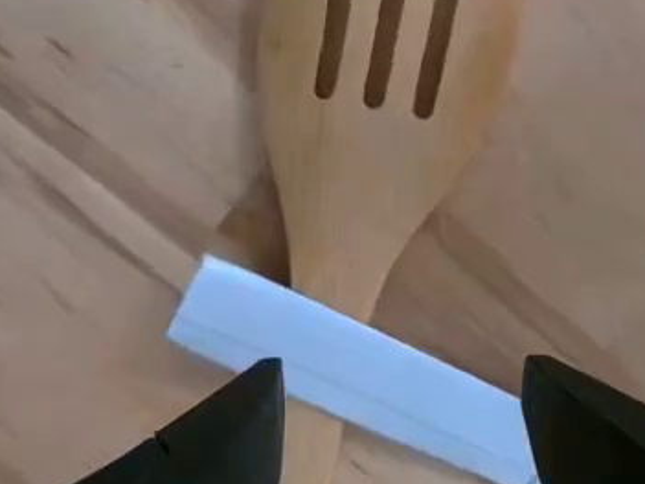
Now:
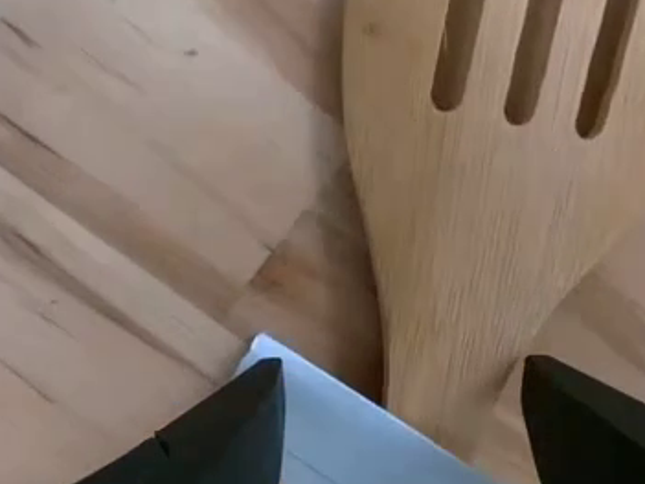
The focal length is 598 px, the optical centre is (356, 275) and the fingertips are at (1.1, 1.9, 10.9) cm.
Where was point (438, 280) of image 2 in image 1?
[324, 216]
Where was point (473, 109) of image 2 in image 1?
[342, 98]
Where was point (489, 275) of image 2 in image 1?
[359, 213]
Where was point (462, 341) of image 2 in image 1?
[342, 260]
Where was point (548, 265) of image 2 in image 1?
[400, 208]
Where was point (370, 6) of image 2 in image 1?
[275, 27]
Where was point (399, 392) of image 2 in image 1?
[299, 288]
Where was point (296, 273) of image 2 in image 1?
[243, 217]
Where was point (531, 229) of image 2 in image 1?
[387, 181]
